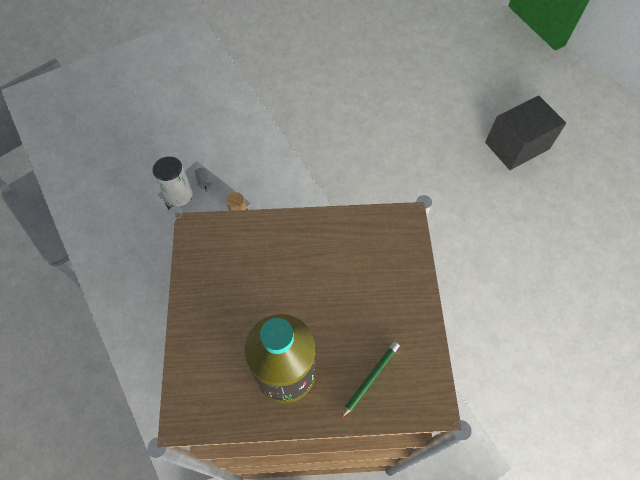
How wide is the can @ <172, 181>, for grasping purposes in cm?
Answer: roughly 6.4cm
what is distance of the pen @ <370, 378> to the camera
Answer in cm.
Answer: About 61.0cm from the camera.
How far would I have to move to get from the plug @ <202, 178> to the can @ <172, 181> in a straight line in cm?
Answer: 11.3cm or so.
